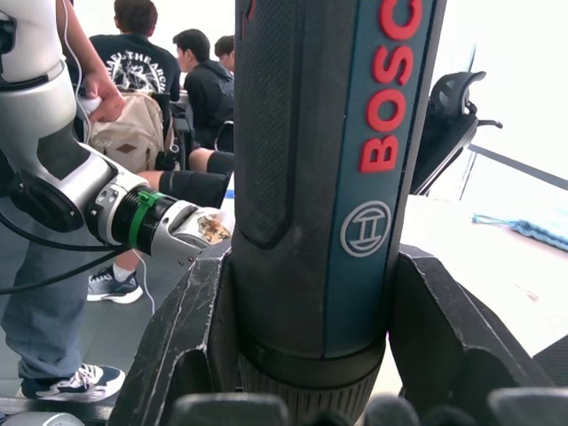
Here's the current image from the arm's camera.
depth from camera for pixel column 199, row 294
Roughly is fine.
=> 7 cm.
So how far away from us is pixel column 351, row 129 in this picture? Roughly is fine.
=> 6 cm.
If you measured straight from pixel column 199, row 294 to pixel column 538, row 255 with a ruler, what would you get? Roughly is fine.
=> 64 cm.
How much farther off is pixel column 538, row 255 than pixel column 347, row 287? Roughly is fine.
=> 48 cm.
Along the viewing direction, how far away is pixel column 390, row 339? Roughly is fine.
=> 8 cm.
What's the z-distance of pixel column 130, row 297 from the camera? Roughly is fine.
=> 126 cm.
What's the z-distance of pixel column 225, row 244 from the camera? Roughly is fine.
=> 9 cm.
